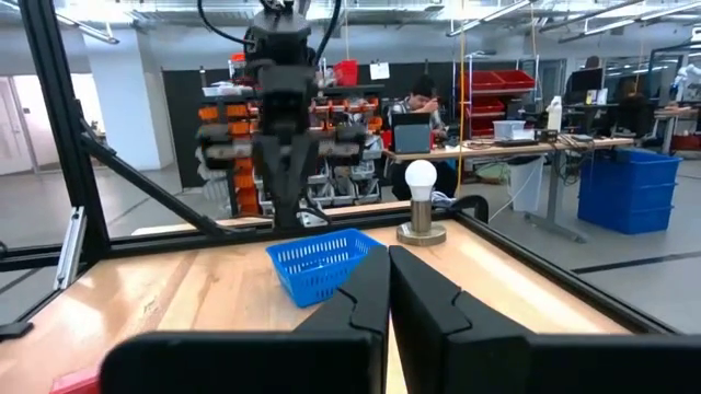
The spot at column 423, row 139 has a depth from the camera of 88 inches.
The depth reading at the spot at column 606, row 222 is 106 inches.
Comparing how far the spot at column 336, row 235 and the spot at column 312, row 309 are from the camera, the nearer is the spot at column 312, row 309.
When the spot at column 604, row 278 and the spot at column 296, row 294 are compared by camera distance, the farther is the spot at column 604, row 278.
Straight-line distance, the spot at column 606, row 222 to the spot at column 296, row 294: 119 inches.
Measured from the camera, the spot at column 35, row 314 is 19 inches away.
